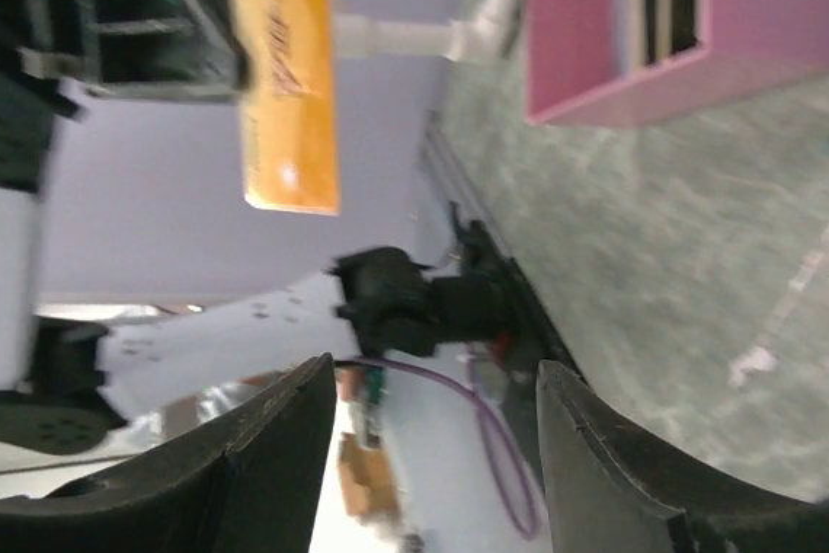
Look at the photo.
> In the approach direction, what's the distance between the fingertips and the orange-yellow credit card at [298, 92]?
About 3.6 inches.
> What left-right shift would put the TCP in line with the orange-yellow credit card at [298, 92]?
1.8 inches to the left.
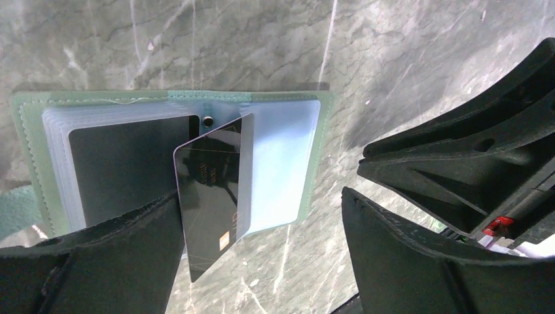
> In the approach direction, what's the distance between the fingertips and the green cover at [29, 103]?
About 0.3 inches.
> What left-right shift would put the TCP in line with the green cover at [29, 103]?
3.7 inches to the left.
